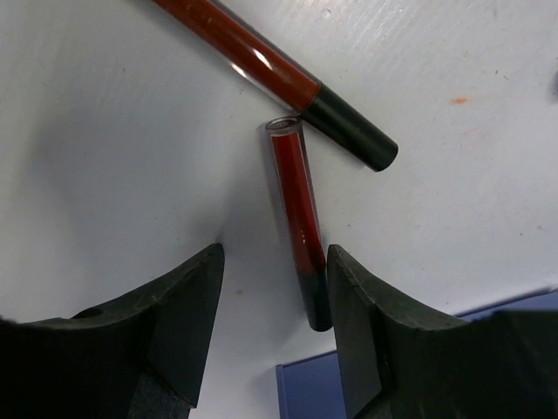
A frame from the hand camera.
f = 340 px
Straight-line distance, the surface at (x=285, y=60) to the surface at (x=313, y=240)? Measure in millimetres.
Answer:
69 millimeters.
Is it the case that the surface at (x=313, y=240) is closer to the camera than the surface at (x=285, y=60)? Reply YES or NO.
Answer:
NO.
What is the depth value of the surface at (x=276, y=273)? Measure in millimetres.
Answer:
162 millimeters.
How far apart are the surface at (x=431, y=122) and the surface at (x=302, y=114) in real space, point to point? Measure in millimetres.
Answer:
52 millimeters.
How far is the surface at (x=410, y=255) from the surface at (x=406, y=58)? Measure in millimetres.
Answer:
91 millimeters.
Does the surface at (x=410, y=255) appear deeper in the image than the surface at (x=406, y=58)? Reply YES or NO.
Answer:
YES.
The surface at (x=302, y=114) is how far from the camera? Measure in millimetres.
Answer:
119 millimeters.
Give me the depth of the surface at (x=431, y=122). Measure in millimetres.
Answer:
132 millimeters.
